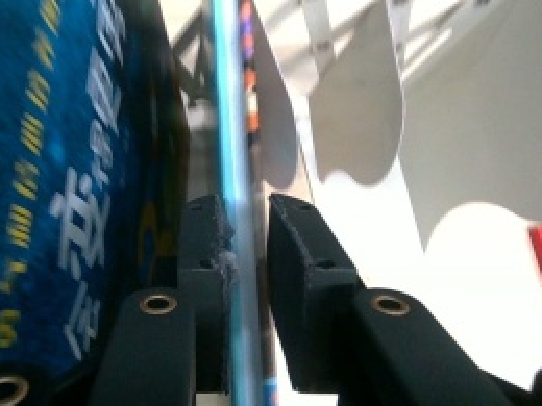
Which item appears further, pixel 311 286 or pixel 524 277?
pixel 524 277

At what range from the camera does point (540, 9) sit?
26.6cm

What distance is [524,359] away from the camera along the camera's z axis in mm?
400

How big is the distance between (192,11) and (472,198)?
0.28 meters

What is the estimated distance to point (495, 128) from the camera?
1.017 ft

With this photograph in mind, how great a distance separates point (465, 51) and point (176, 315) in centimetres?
31.4

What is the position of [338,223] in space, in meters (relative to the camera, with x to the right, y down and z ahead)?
(0.054, 0.017, 0.387)

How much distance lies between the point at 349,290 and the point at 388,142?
0.20 metres

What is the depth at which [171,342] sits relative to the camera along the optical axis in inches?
2.44

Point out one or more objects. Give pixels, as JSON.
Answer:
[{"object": "blue cover", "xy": [36, 192]}]

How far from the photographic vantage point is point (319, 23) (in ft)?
0.92

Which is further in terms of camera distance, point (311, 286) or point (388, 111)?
point (388, 111)

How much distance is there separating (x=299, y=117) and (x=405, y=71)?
0.292 ft

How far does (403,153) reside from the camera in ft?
1.34

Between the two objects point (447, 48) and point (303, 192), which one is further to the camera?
point (303, 192)

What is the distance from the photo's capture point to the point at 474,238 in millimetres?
416

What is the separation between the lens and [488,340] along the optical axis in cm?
39.6

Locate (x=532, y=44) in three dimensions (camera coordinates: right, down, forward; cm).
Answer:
(14.4, -8.9, 27.4)
